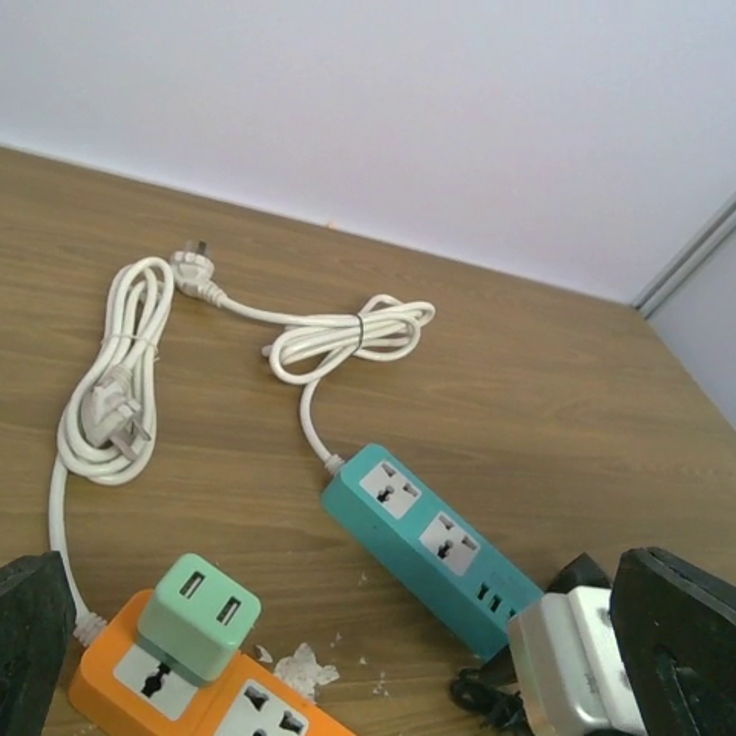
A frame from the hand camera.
### In image coordinates where x increases rightward, what sign, positive or negative, does the horizontal displacement from the teal power strip at [446, 563] to the green USB charger block at [201, 614] have?
Negative

### If you extend the line from the orange power strip at [129, 693] through the teal power strip at [446, 563] beyond the teal power strip at [446, 563], does it keep heading right or left horizontally?
Right

### Would you need to subtract from the green USB charger block at [201, 614]'s x-coordinate to reach the centre's x?
No

### Does `assert z(the teal power strip at [446, 563]) >= z(the green USB charger block at [201, 614])` pass, with z the distance along the camera's optical axis?
Yes

### In pixel coordinates where y counts downward from the top row, which of the orange power strip at [129, 693] or the teal power strip at [446, 563] has the smaller y value?
The teal power strip

### At a constant speed, which of the teal power strip at [446, 563] or the orange power strip at [129, 693] would the camera reach sooner if heading straight for it?
The orange power strip

